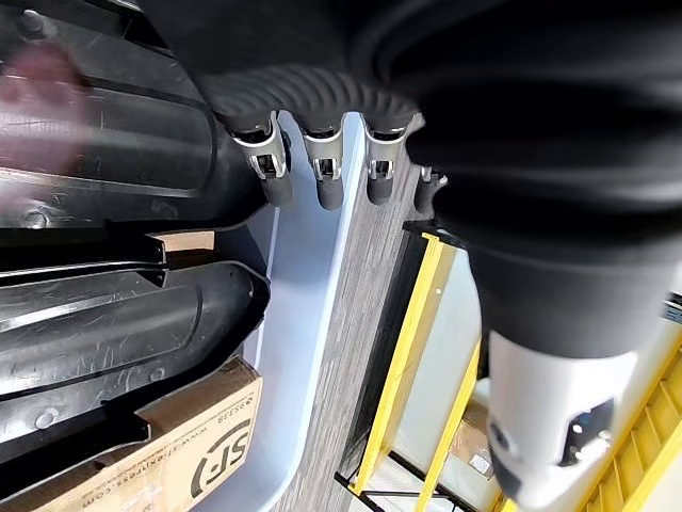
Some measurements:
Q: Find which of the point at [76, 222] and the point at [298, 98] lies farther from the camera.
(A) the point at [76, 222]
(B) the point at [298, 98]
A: A
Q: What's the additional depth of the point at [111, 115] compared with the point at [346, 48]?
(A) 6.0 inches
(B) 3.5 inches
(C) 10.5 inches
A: A
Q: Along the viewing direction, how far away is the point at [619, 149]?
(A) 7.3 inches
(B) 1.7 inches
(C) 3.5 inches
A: B
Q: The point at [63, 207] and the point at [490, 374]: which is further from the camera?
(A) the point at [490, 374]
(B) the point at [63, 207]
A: B
